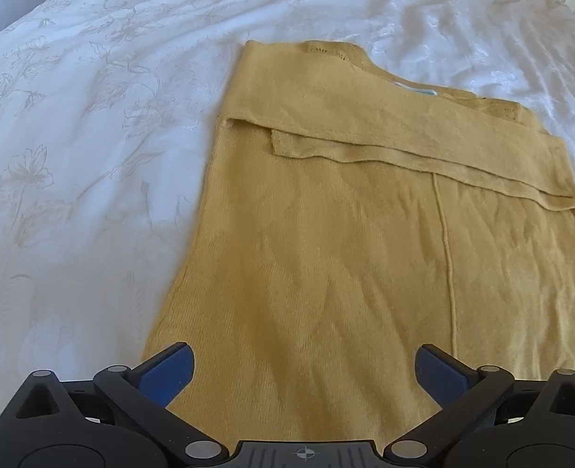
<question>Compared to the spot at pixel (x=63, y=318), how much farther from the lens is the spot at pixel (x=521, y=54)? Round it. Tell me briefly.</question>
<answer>About 0.34 m.</answer>
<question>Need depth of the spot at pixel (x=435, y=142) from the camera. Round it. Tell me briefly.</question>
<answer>0.33 m, roughly.</answer>
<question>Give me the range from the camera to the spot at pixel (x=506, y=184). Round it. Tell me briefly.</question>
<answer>I'd estimate 0.32 m.</answer>
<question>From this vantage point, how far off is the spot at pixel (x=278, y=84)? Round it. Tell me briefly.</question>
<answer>0.36 m from the camera.</answer>
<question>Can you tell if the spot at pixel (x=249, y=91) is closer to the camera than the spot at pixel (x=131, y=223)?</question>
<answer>nope</answer>
